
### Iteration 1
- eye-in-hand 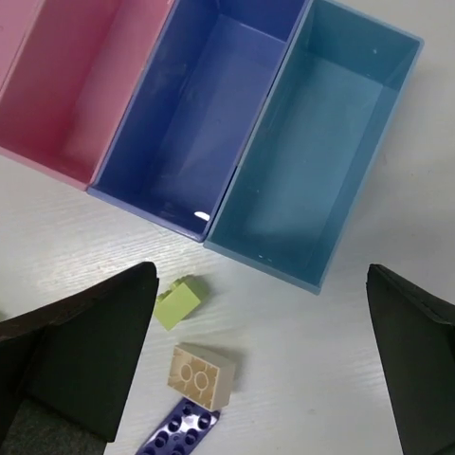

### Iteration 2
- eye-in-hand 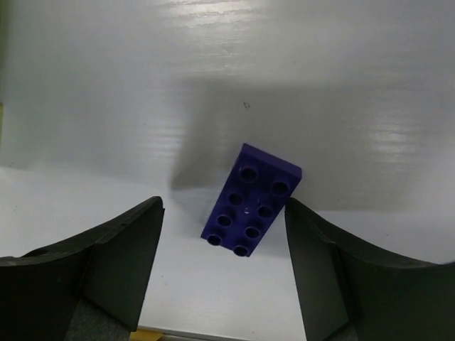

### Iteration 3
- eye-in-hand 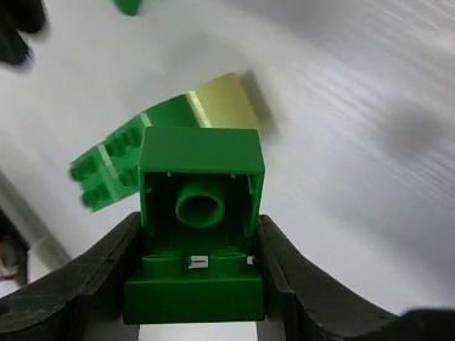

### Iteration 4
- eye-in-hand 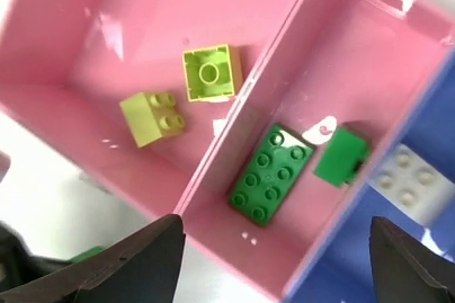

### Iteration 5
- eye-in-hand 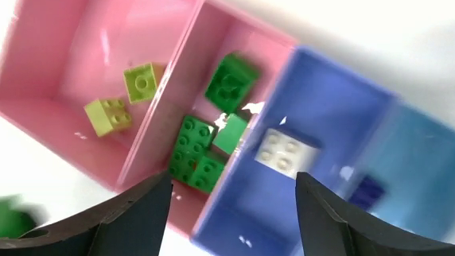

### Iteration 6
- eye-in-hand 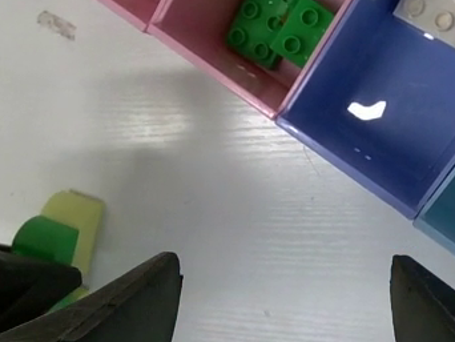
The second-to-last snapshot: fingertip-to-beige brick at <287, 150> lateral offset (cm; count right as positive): 4
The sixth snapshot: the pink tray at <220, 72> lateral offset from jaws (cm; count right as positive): -3
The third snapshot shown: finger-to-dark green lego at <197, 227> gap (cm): 2
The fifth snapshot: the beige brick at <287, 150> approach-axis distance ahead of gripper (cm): 8
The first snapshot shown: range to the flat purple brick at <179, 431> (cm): 28
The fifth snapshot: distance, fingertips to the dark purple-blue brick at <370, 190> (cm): 16
